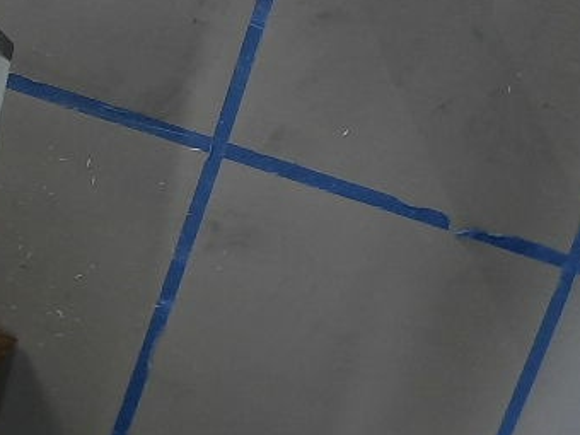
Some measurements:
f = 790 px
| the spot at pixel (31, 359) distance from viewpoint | 491 mm |
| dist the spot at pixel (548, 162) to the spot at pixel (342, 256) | 142 mm |
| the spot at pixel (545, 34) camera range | 509 mm |
